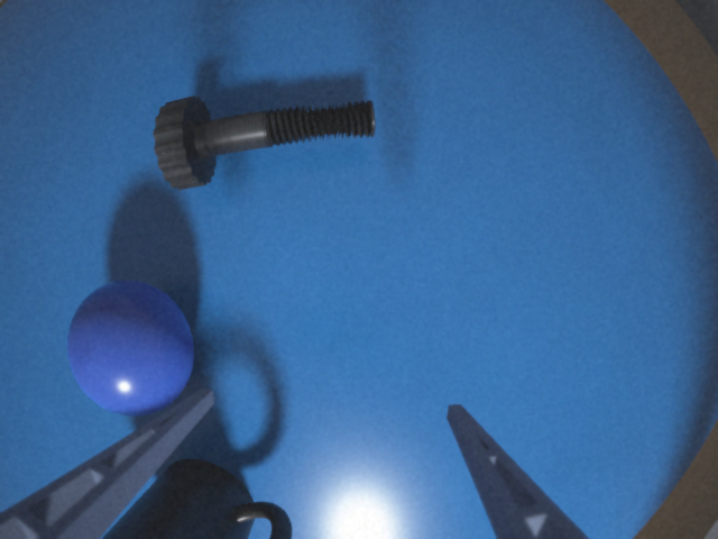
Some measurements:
Given the bolt at column 242, row 133 and the ball at column 130, row 348, the farther one from the lens is the bolt.
From where the picture was taken, the point at column 491, row 51 is about 18 cm away.
Straight-line distance, the bolt at column 242, row 133 to the ball at column 130, row 348: 11 cm.
The point at column 600, row 493 has a depth from the camera of 18 cm.
Taking depth into account, the point at column 319, row 319 and the point at column 215, row 304 are 6 cm apart.
